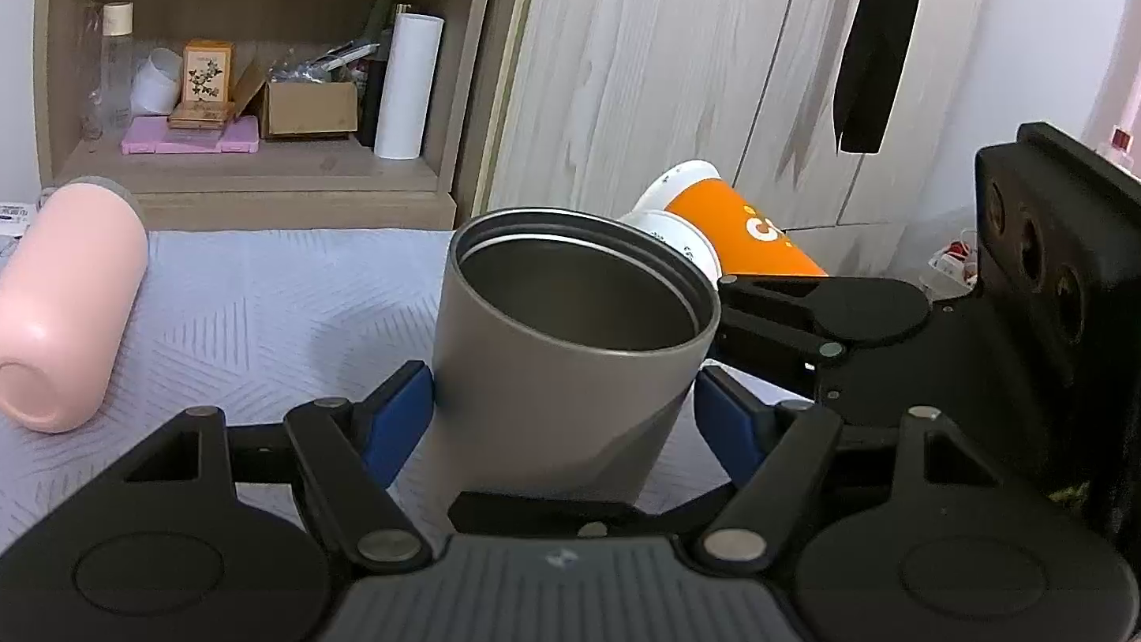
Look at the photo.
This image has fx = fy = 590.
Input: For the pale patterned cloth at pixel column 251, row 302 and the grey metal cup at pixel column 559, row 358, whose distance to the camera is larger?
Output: The pale patterned cloth, by depth.
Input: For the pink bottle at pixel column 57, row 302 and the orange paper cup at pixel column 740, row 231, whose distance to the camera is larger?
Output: The orange paper cup, by depth.
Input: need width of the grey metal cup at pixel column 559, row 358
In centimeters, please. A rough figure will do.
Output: I'd say 6 centimeters.
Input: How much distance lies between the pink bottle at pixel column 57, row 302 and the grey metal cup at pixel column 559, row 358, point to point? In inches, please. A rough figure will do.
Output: That's roughly 7 inches.
